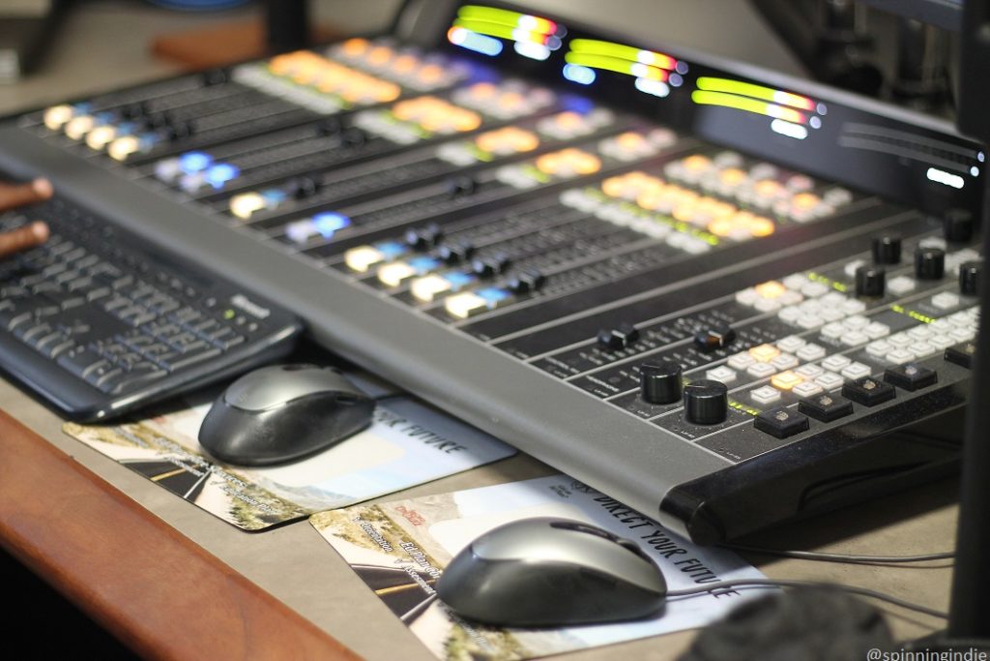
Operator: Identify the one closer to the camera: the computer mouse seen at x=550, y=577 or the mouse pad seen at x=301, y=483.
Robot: computer mouse
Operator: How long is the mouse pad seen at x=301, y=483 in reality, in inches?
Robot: 10
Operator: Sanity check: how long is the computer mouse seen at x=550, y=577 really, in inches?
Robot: 4
